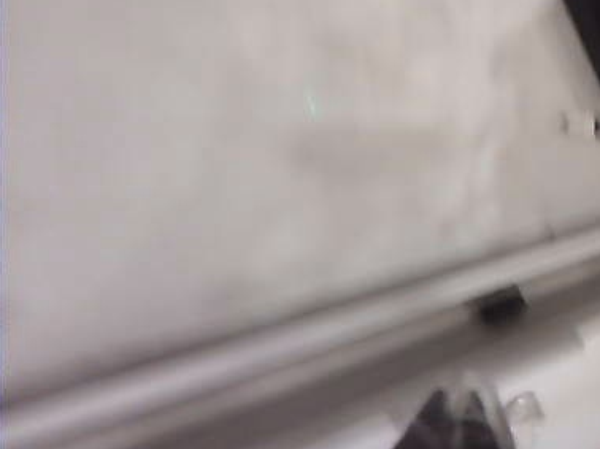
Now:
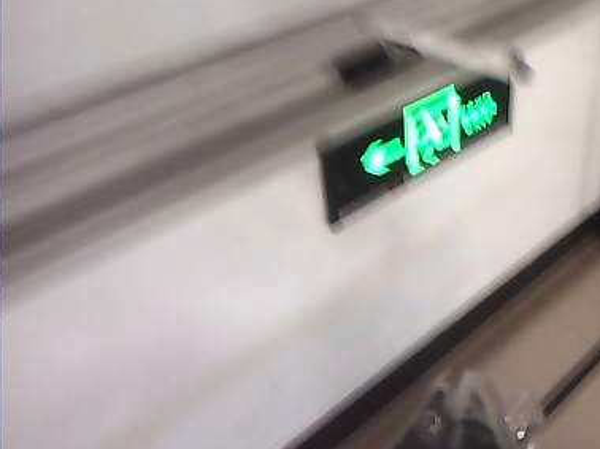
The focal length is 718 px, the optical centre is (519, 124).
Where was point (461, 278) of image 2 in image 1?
out of view
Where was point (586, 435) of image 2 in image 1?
out of view
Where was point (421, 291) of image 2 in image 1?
out of view
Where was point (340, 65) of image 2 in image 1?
[481, 303]
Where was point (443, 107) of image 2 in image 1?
hidden
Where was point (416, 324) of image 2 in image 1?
out of view
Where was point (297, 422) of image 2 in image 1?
out of view
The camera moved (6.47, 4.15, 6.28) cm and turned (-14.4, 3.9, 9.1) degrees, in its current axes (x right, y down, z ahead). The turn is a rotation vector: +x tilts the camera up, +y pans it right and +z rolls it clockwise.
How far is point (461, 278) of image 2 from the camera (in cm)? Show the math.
Match in image 1: out of view, so can't triangulate
Depth ~ 131.4 cm
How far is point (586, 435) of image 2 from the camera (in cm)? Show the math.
Match in image 1: out of view, so can't triangulate
Depth ~ 116.5 cm
